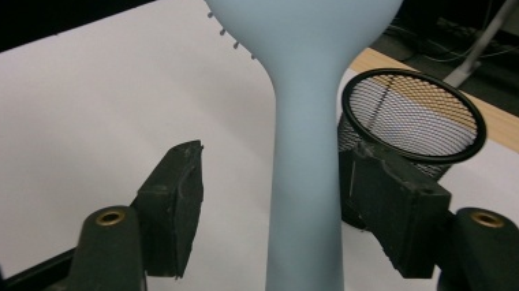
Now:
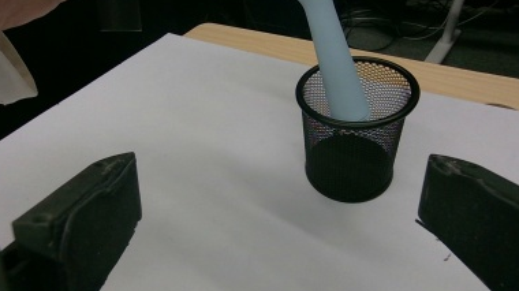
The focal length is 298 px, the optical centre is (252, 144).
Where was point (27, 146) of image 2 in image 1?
[13, 75]
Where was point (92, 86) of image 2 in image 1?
[99, 25]
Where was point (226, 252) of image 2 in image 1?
[215, 252]
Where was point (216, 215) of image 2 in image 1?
[212, 206]
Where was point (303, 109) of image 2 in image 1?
[348, 119]
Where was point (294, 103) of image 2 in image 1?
[319, 101]
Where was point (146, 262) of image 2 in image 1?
hidden
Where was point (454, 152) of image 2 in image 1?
[481, 200]
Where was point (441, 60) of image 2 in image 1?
[455, 88]
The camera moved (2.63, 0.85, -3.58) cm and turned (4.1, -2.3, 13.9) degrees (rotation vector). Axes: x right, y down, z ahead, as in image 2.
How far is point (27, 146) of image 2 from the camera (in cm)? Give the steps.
In image 1: (13, 75)
Lens distortion: small
Without the rotation = (13, 75) rotated by (-4.1, 2.3, -13.9) degrees = (27, 154)
Shift in y = 154 − 146 = 8 px, too small to triangulate
Depth by eye ≈ 40.7 cm
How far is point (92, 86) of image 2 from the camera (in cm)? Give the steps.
In image 1: (99, 25)
Lens distortion: small
Without the rotation = (99, 25) rotated by (-4.1, 2.3, -13.9) degrees = (96, 88)
Shift in x = 96 − 92 = 4 px, too small to triangulate
Depth by eye ≈ 49.2 cm
